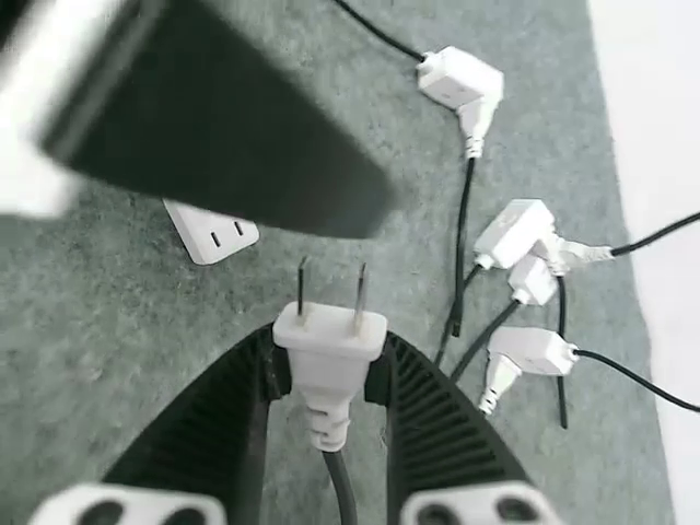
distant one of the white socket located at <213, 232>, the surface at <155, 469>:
The white socket located at <213, 232>.
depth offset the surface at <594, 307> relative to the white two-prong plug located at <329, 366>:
297 mm.
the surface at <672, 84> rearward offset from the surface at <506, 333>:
52 mm.
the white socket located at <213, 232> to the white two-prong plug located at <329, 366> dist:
128 mm.
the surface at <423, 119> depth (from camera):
319 mm.
